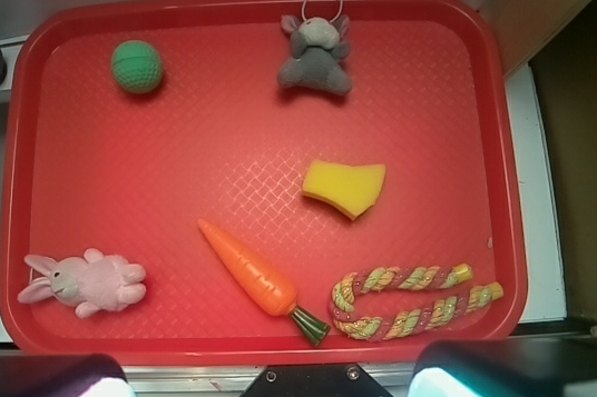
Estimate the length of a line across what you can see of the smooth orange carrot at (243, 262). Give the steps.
True size ≈ 13.1 cm
Edge pixels: (201, 220), (321, 341)
Apparent size = √((321 − 201)² + (341 − 220)²) = 170 px
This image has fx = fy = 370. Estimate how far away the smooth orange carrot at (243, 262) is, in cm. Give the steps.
Distance from the camera = focal length × true size ÷ apparent size = 370 × 13.1 ÷ 170 = 28.5 cm
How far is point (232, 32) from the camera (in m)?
0.32
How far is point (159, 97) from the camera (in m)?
0.31
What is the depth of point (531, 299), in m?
0.29
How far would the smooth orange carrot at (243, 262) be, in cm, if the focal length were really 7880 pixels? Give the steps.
Distance from the camera = focal length × true size ÷ apparent size = 7880 × 13.1 ÷ 170 = 607.2 cm
